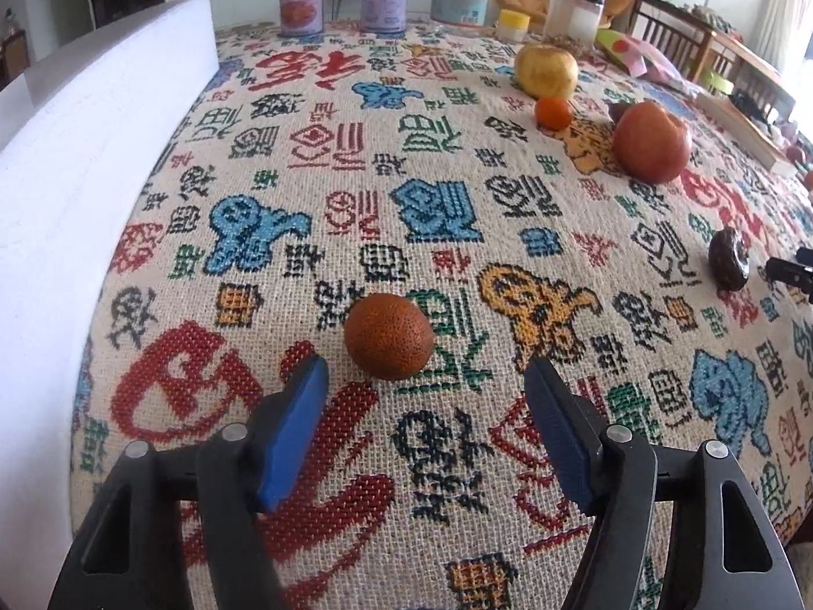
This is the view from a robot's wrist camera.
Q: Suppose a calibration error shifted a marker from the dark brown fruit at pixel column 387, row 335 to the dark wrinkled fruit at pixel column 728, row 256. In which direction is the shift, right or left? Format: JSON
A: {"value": "right"}
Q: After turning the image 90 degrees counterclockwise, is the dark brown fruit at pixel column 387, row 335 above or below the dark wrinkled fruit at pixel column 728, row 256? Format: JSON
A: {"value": "below"}
